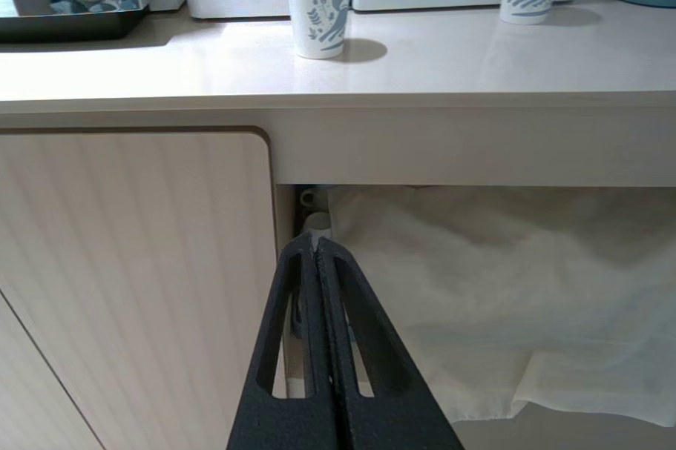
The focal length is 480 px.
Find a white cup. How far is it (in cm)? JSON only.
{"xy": [317, 38], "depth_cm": 50.3}
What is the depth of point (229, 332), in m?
0.71
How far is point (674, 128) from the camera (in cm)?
45.2
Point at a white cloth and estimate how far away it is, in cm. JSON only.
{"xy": [560, 291], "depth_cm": 73.3}
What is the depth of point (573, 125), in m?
0.46
